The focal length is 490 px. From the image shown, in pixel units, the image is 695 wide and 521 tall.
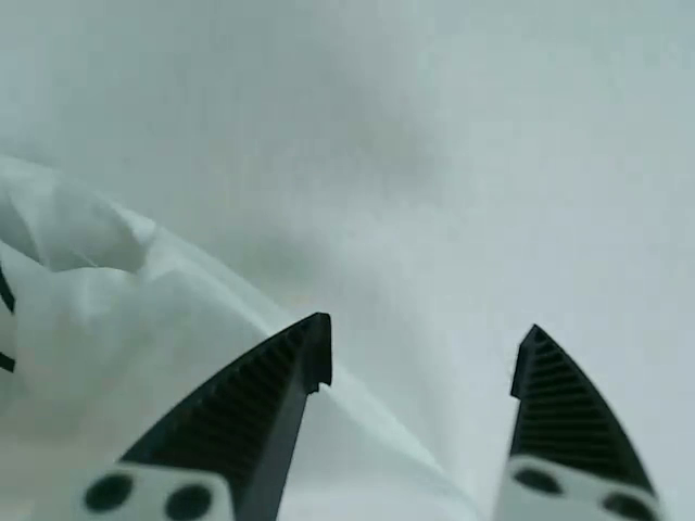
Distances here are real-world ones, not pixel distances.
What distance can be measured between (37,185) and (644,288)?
0.22 metres

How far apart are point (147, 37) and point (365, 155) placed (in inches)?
3.09

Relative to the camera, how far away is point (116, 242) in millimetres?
151

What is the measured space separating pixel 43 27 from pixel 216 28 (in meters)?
0.05

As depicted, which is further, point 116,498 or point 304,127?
point 304,127

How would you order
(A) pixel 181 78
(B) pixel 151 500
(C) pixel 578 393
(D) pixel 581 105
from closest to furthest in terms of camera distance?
(B) pixel 151 500 < (C) pixel 578 393 < (A) pixel 181 78 < (D) pixel 581 105

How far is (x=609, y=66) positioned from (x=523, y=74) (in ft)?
0.13

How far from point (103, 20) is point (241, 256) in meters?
0.08

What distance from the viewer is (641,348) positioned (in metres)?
0.20

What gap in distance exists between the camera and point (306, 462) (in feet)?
0.56

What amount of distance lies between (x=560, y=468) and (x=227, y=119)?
138 mm

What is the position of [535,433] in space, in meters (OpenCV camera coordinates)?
(0.029, 0.028, 0.081)

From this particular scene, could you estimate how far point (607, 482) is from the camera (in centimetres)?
7.1

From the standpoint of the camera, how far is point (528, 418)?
85mm

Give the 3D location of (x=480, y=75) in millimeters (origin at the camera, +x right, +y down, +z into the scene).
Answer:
(45, -67, 178)

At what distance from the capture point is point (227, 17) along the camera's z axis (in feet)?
0.53

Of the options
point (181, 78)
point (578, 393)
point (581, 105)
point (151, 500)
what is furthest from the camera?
point (581, 105)

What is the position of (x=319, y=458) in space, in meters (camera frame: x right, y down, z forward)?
(-0.013, 0.069, 0.172)

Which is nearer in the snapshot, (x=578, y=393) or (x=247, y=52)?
(x=578, y=393)

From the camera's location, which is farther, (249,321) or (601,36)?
(601,36)

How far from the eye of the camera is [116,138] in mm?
155

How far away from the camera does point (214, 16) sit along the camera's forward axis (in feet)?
0.52

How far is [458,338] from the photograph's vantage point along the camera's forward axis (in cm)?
18.4
